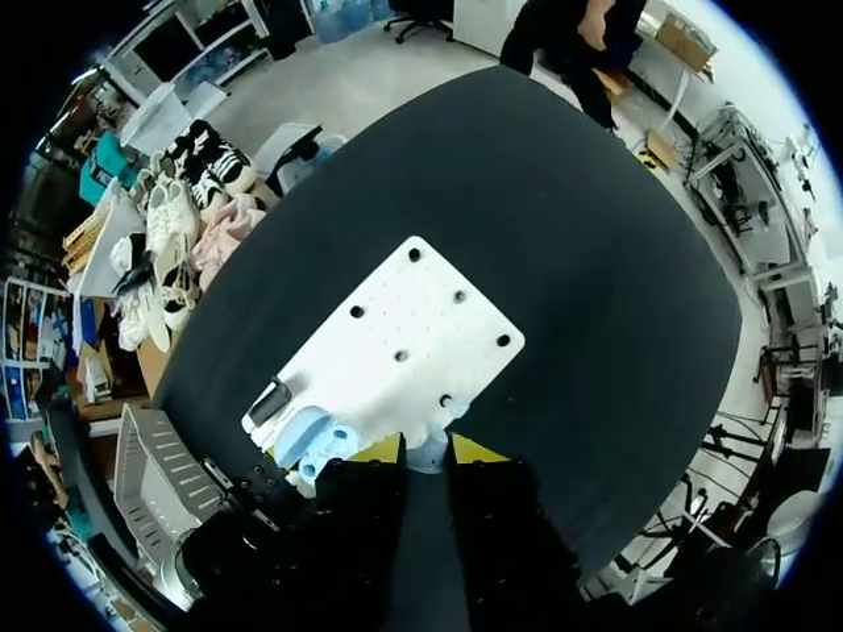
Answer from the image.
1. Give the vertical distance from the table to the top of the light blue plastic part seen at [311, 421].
143 mm
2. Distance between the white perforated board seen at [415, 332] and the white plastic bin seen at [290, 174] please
1031 mm
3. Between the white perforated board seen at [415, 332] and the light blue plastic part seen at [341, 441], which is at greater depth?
The white perforated board
